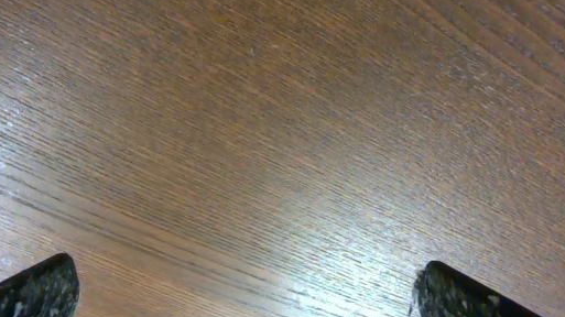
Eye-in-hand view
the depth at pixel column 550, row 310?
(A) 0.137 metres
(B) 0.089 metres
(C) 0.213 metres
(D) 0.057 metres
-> C
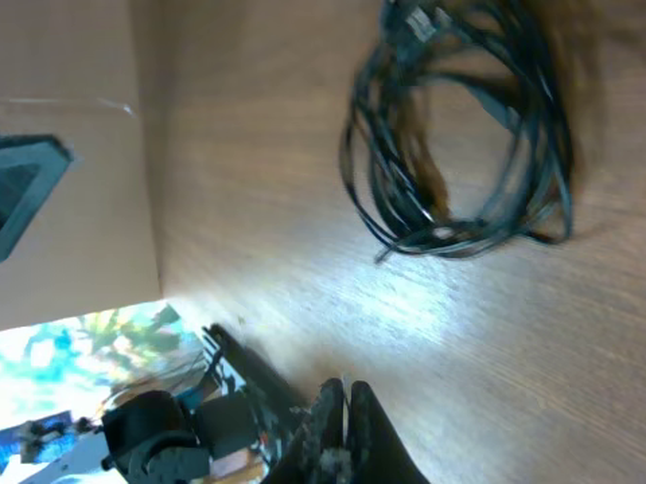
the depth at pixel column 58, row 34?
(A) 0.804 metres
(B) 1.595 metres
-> A
